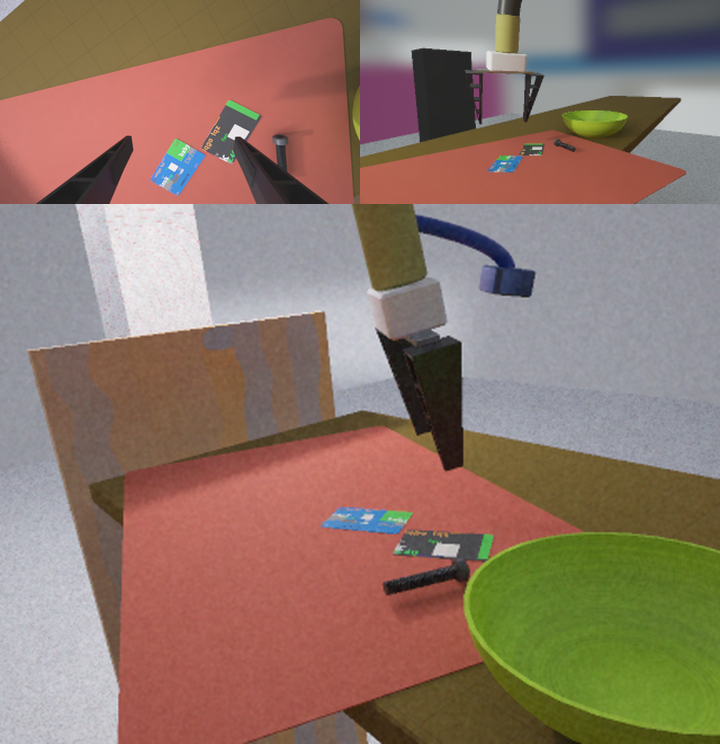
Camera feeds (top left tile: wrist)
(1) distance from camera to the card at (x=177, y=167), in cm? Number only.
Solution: 23.5
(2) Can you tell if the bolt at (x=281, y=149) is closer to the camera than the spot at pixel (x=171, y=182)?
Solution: yes
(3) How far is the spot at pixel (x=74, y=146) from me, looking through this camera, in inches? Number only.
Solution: 9.6
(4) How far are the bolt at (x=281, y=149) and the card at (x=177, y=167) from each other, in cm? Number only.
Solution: 15.3
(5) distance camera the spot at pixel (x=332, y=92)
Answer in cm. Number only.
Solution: 20.1
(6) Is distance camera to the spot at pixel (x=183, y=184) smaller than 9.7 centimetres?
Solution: no
